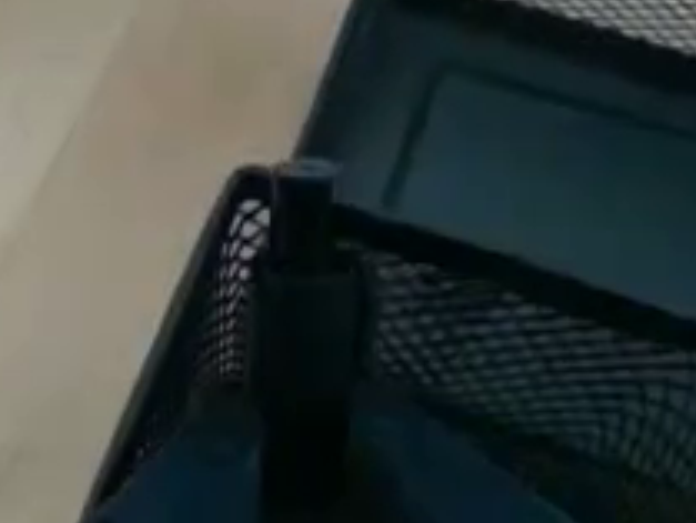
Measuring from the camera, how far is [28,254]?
0.20 meters

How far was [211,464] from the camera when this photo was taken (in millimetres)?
84

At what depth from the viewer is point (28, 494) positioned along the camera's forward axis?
7.18 inches

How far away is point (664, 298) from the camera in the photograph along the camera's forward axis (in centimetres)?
21.0

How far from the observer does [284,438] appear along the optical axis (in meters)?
0.10

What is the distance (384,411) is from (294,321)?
1.2cm

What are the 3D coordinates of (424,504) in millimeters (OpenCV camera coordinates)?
(5, 18, 81)

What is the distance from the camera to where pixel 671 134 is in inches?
8.80

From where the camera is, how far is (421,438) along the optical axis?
0.09 m

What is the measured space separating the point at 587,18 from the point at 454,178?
4.4 cm

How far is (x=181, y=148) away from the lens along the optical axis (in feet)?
0.70

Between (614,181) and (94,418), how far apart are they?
10.9 centimetres

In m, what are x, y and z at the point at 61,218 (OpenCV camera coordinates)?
(-0.056, -0.008, 0.205)

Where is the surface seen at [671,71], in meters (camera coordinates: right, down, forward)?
(0.064, -0.038, 0.227)

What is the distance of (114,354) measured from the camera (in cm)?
19.5

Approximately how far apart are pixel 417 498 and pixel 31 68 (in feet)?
0.54
